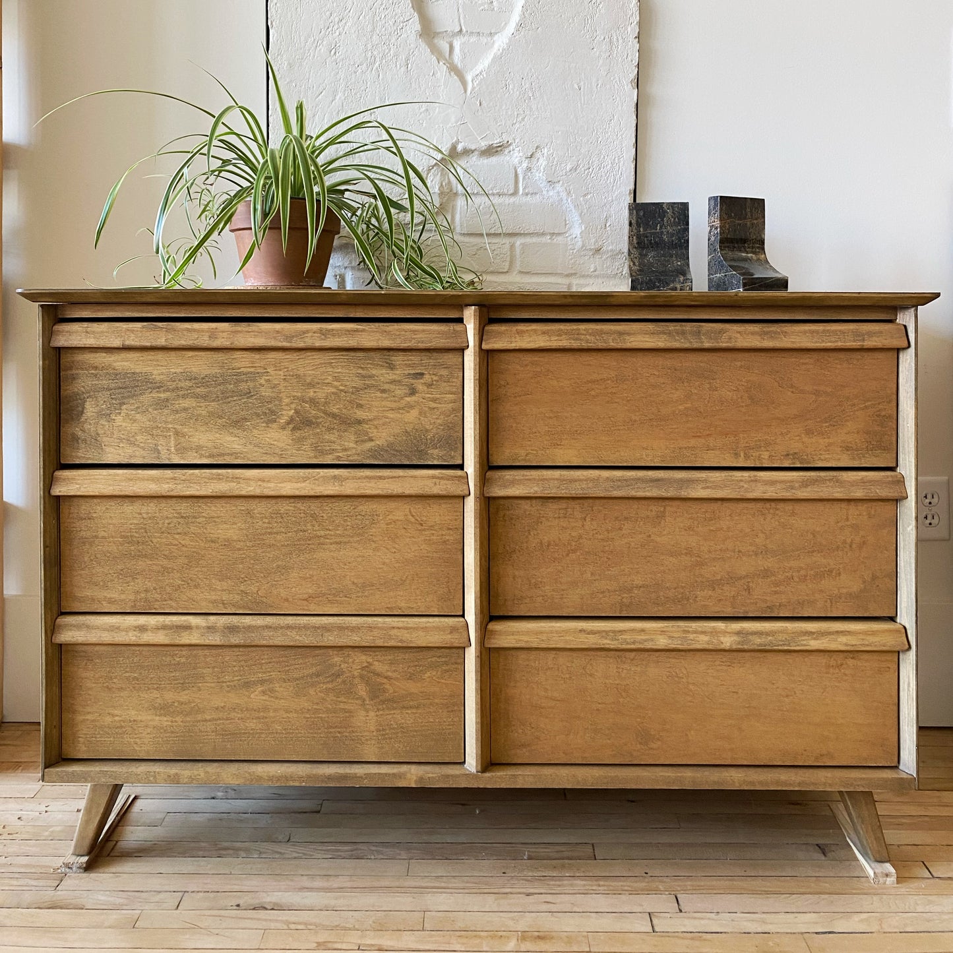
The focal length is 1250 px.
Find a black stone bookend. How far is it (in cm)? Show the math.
Position in the image: (740, 246)
Edges: (725, 195), (751, 291)
Apparent span = sqrt((751 - 725)**2 + (291 - 195)**2) = 99 px
Physical span ~ 15.8 cm
Distance from the camera = focal length * physical span / apparent span = 1250 * 15.8 / 99 = 199.5 cm
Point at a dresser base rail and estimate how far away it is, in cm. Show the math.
Position in the image: (483, 779)
Edges: (49, 772), (910, 779)
Apparent span = sqrt((910 - 49)**2 + (779 - 772)**2) = 861 px
Physical span ~ 123.1 cm
Distance from the camera = focal length * physical span / apparent span = 1250 * 123.1 / 861 = 178.7 cm
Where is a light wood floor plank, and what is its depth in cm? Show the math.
Position in the image: (425, 901)
Edges: (185, 901), (676, 907)
Apparent span = sqrt((676 - 185)**2 + (907 - 901)**2) = 491 px
Physical span ~ 69.0 cm
Distance from the camera = focal length * physical span / apparent span = 1250 * 69.0 / 491 = 175.7 cm
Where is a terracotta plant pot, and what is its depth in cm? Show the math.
Position in the image: (276, 254)
Edges: (235, 243), (330, 252)
Apparent span = sqrt((330 - 235)**2 + (252 - 243)**2) = 95 px
Physical span ~ 14.3 cm
Distance from the camera = focal length * physical span / apparent span = 1250 * 14.3 / 95 = 188.2 cm
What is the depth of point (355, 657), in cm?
179.7
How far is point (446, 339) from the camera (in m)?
1.776
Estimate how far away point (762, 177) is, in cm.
221.2
